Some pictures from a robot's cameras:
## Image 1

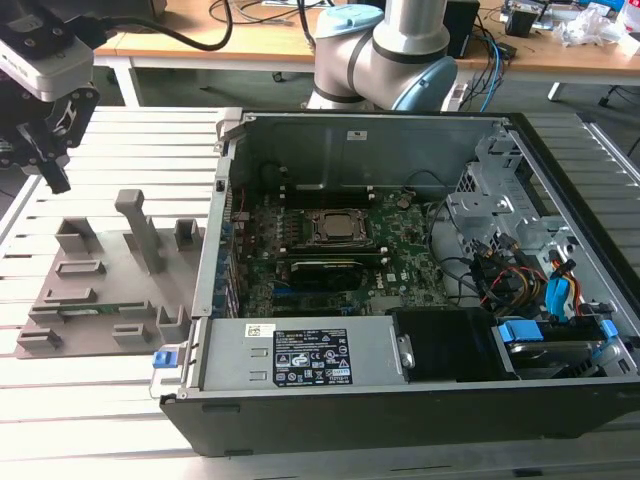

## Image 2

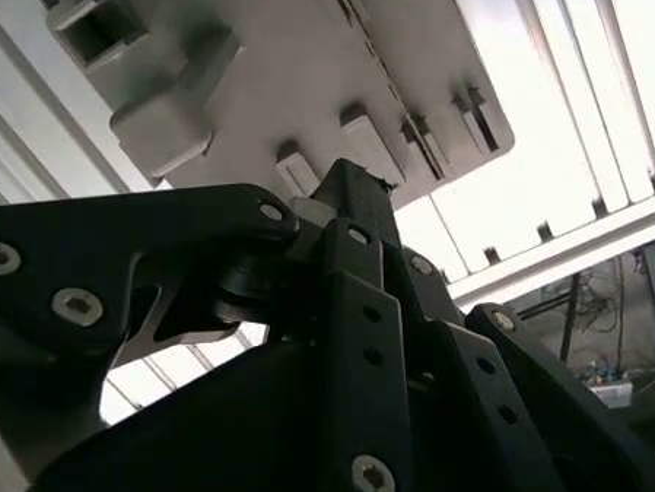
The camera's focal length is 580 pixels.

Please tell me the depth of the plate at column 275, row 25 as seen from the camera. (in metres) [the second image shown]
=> 0.328 metres
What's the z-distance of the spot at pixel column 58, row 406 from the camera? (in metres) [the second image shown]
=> 0.073 metres
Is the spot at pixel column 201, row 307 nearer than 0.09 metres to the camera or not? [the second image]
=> No
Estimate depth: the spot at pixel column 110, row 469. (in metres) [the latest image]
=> 0.061 metres
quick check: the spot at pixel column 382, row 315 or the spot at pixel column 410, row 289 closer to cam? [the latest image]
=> The spot at pixel column 382, row 315
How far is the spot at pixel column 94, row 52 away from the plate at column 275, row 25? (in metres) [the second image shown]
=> 0.101 metres
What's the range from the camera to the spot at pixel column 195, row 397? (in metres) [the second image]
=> 0.075 metres
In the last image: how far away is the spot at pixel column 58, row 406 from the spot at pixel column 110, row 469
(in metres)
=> 0.017 metres
